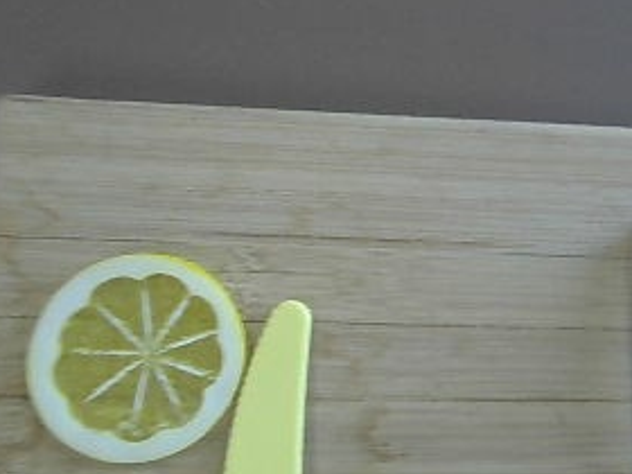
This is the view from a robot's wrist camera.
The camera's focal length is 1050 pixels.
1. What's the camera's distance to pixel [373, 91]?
332 mm
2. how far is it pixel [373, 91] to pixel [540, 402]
110 mm
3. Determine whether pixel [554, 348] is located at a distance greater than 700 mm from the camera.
no
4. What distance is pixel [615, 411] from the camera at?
319 mm
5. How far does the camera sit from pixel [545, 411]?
317 mm
